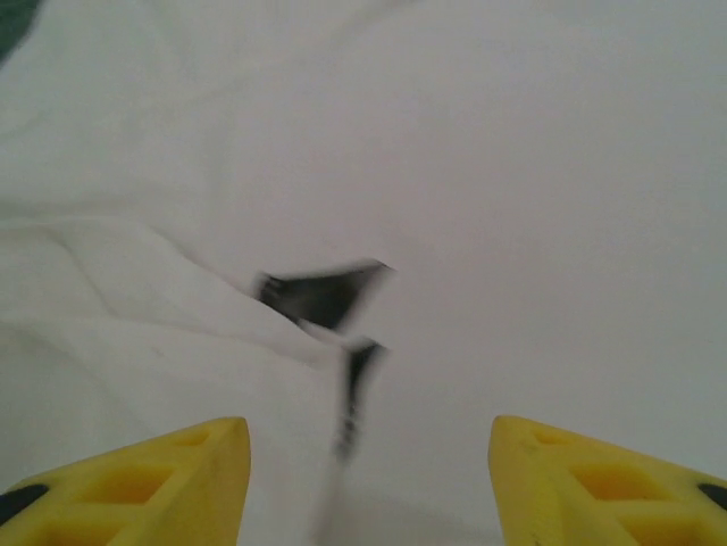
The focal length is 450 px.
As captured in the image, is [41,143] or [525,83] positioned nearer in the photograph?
[525,83]

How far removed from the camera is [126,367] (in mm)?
201

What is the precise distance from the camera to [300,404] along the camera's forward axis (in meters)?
0.181

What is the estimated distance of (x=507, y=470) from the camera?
0.083 metres

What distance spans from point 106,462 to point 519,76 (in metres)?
0.190

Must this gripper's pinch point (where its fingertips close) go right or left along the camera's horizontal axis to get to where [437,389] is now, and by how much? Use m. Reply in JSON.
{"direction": "right", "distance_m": 0.026}

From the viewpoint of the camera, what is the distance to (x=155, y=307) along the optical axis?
20.3cm

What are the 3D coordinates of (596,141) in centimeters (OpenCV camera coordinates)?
(9.0, -5.0, 17.3)

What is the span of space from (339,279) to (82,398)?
0.133 m

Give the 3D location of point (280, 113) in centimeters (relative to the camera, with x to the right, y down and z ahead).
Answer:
(-4.1, -7.2, 20.5)

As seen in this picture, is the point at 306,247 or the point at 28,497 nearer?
the point at 28,497

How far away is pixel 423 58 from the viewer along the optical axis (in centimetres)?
19.4

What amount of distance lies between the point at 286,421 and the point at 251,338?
0.124 ft

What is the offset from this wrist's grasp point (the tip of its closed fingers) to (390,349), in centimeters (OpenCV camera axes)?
(0.8, -0.3, 8.4)

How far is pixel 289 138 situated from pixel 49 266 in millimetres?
137

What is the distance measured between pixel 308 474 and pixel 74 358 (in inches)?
4.94

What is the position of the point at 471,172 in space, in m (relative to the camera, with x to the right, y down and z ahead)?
(0.042, -0.040, 0.181)

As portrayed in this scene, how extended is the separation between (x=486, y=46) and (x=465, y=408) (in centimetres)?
15.0

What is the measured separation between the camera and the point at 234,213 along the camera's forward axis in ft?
0.661

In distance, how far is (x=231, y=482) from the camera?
0.268ft

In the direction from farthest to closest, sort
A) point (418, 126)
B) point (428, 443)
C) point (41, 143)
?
point (41, 143) > point (418, 126) > point (428, 443)

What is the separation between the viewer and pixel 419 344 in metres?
0.175

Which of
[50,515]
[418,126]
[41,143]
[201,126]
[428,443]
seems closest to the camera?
[50,515]

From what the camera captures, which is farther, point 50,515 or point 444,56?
point 444,56

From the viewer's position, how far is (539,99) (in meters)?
0.180

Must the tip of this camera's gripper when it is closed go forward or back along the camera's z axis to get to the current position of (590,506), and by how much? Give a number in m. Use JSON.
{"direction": "back", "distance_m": 0.035}

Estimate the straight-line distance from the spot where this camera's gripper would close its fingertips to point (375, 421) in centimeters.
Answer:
8.4
